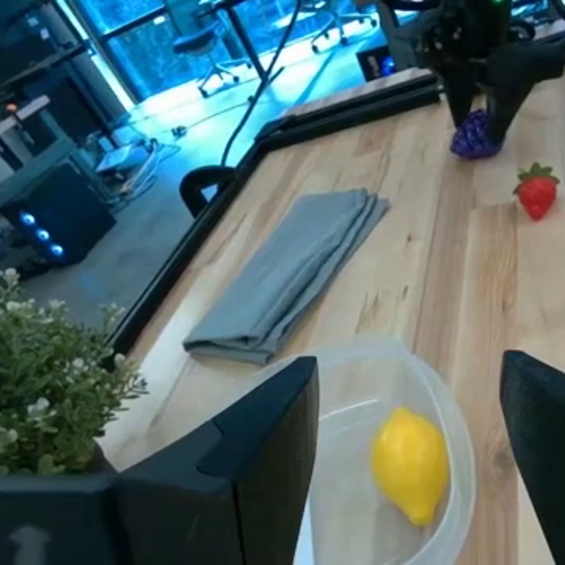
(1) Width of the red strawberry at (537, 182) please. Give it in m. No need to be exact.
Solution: 0.04 meters.
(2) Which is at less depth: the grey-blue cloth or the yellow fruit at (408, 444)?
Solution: The yellow fruit.
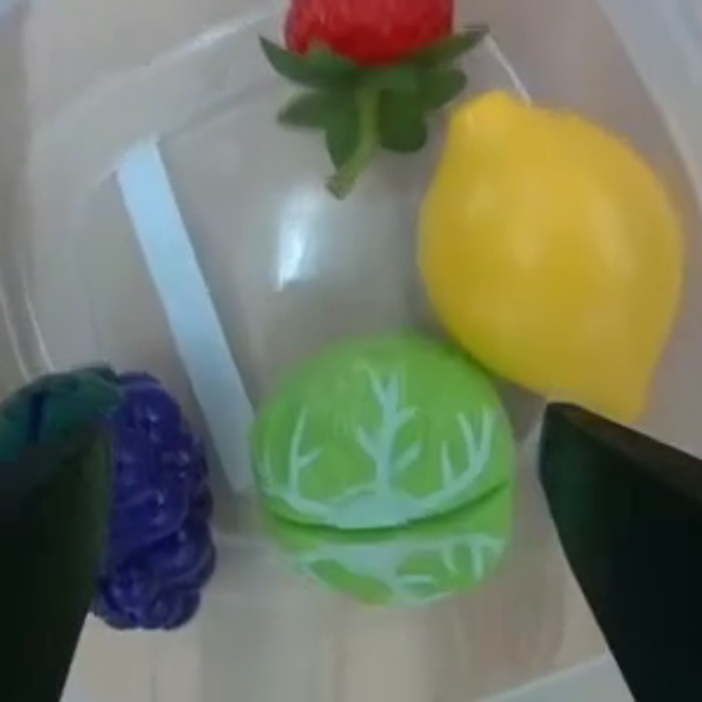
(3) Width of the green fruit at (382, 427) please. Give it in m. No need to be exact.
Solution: 0.04 meters.
